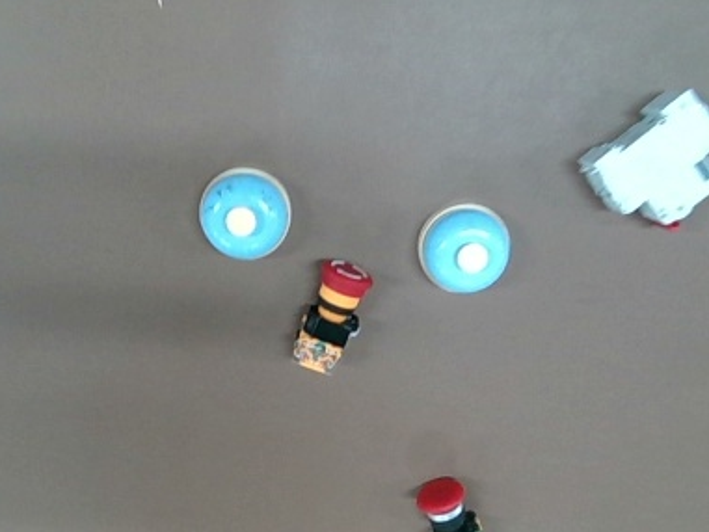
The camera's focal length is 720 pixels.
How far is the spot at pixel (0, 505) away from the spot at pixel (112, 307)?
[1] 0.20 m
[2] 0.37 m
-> 1
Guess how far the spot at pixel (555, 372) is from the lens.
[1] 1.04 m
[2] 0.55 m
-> 2
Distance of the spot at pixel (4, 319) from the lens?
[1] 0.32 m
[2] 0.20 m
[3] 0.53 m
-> 3
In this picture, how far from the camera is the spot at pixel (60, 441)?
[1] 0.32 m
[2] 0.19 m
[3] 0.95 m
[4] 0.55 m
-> 4
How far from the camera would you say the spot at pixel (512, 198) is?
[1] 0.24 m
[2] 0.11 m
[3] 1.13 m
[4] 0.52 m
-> 4
